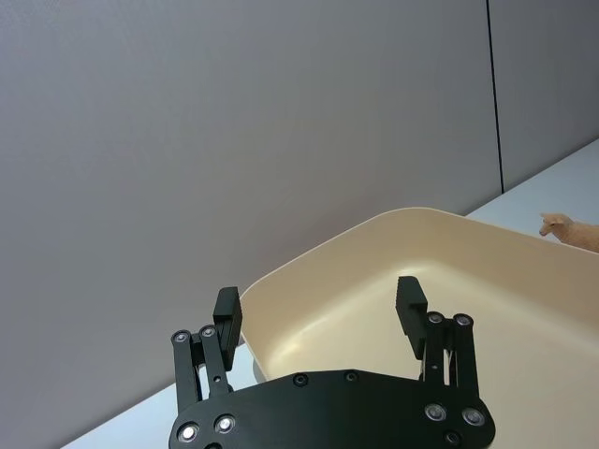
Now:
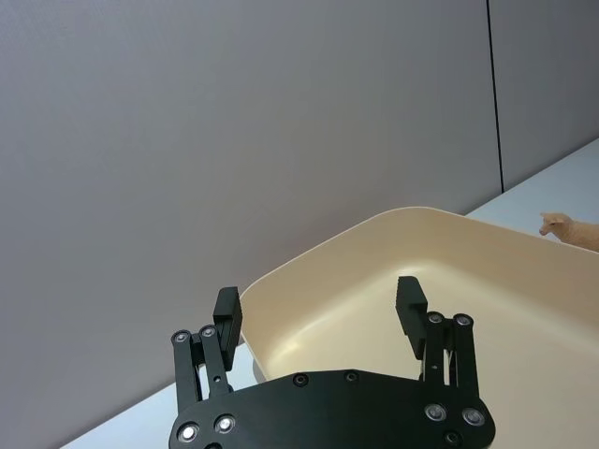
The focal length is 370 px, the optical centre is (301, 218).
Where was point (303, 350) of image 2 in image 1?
[304, 350]
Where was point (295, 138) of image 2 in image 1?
[295, 139]
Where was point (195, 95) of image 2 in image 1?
[196, 96]
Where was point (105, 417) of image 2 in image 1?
[105, 417]
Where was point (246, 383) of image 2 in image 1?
[246, 384]
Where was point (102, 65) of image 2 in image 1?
[103, 65]
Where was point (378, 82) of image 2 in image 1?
[378, 83]
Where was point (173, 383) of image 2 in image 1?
[173, 384]
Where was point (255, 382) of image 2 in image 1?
[256, 382]
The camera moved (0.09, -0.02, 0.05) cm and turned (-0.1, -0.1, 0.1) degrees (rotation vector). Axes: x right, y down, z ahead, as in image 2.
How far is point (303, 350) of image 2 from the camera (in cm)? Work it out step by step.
In image 1: (304, 350)
Lens distortion: small
With the camera's turn undone = (304, 350) rotated by (0.1, 0.1, -0.1) degrees = (305, 349)
Disparity in x = 305 - 303 = 2 px, too small to triangulate
Estimated depth ≈ 36.6 cm
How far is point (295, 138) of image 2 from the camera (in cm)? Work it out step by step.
In image 1: (295, 139)
Lens distortion: small
With the camera's turn undone = (295, 139) rotated by (0.1, 0.1, -0.1) degrees = (296, 138)
Disparity in x = 296 - 295 = 1 px, too small to triangulate
Estimated depth ≈ 38.5 cm
